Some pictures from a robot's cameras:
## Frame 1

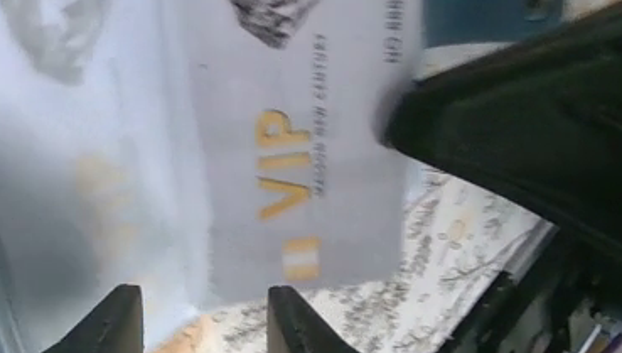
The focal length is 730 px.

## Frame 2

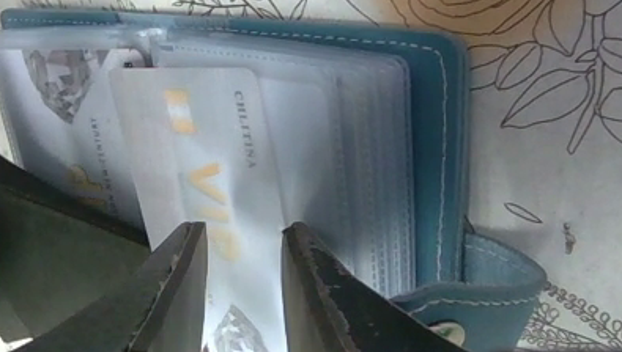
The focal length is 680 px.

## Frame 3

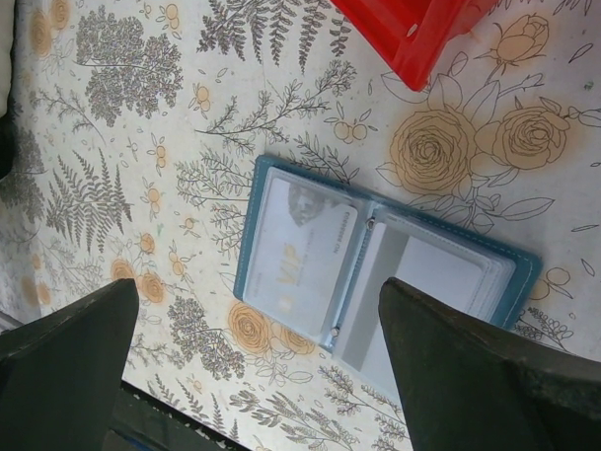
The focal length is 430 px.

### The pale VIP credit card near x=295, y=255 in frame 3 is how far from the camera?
25.2 cm.

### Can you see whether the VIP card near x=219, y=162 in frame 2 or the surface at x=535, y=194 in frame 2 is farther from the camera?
The VIP card near x=219, y=162 in frame 2.

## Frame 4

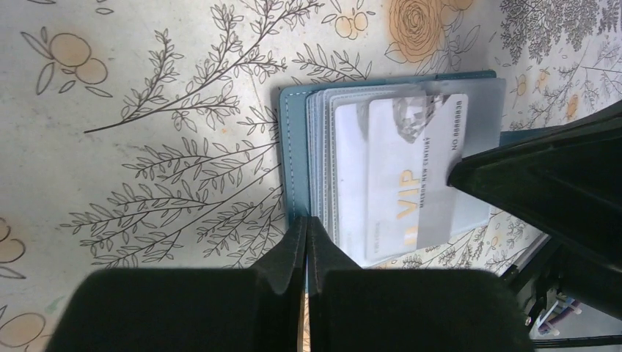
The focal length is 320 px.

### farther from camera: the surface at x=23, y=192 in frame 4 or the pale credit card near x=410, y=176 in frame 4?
The pale credit card near x=410, y=176 in frame 4.

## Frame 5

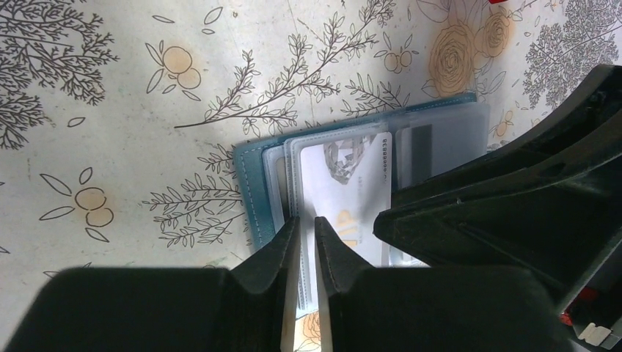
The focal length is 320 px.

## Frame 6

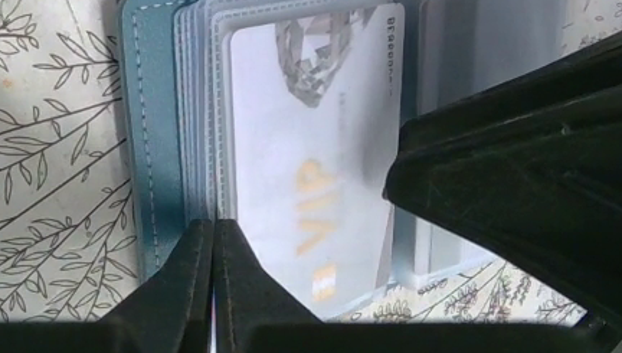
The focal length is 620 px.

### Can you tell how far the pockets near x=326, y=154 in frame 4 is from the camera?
14.0 cm.

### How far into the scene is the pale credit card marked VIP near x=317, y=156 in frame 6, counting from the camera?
16.0 cm.

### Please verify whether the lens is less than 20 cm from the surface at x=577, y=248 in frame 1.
No.

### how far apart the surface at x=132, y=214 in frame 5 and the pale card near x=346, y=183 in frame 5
9.7 cm.

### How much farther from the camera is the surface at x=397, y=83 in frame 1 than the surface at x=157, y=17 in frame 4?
5.6 cm.

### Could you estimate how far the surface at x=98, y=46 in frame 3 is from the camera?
32.9 cm.

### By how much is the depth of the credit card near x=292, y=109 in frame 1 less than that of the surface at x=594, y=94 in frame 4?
13.8 cm.

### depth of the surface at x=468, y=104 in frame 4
17.9 cm.

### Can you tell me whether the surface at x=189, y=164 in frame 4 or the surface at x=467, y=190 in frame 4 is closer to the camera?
The surface at x=189, y=164 in frame 4.

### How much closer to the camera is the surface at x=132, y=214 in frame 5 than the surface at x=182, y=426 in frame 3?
24.8 cm.

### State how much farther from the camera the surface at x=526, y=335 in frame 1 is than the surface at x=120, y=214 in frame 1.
18.9 cm.

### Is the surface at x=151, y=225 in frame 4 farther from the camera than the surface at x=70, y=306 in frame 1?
No.

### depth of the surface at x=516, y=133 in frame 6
14.6 cm.

